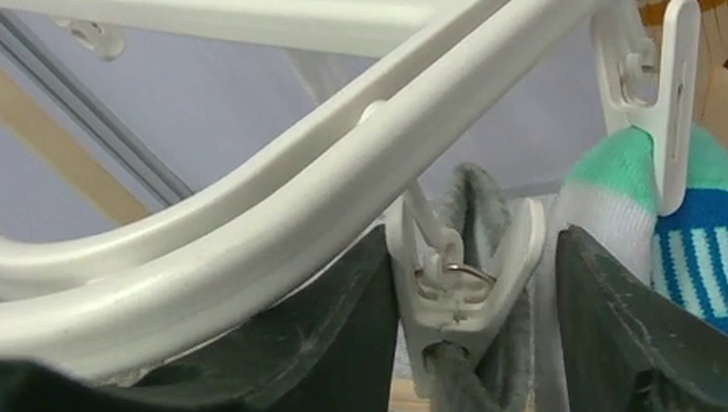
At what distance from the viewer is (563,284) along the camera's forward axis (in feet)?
0.420

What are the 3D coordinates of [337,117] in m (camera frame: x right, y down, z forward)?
(-0.004, -0.014, 0.115)

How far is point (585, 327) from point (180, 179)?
97.7 centimetres

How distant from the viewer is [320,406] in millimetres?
81

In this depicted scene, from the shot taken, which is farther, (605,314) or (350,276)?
(350,276)

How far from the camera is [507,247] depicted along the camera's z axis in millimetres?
146

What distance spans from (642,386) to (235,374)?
0.042 m

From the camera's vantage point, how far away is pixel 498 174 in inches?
31.86

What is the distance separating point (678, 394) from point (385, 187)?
2.25 inches

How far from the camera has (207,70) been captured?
0.846 meters

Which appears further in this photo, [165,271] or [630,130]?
[630,130]

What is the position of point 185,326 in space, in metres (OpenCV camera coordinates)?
(-0.022, 0.015, 0.099)

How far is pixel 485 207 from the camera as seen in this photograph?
0.151 m

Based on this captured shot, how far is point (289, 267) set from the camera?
103 millimetres

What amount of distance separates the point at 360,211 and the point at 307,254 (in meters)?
0.010

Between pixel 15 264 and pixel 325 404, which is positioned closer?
pixel 325 404

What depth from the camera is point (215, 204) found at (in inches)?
4.22

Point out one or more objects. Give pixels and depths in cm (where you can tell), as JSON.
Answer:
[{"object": "teal sock", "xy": [710, 256]}, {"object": "clip", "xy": [468, 272], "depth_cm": 14.1}]
